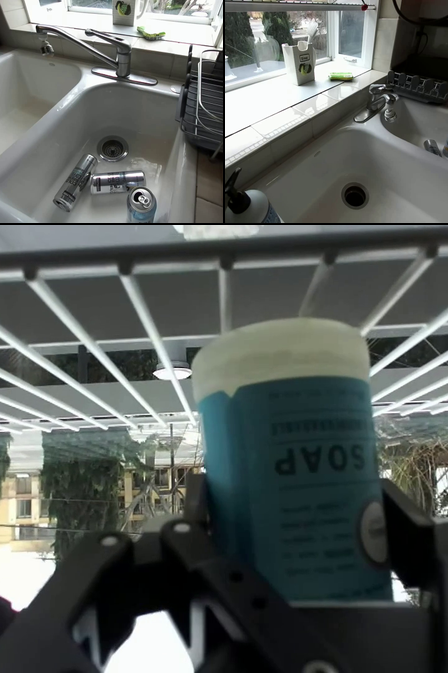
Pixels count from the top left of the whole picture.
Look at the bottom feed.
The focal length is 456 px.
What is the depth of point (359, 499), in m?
0.132
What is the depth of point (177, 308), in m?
0.143
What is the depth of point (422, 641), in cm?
8.5
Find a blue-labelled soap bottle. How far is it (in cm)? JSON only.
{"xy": [299, 437], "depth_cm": 13.3}
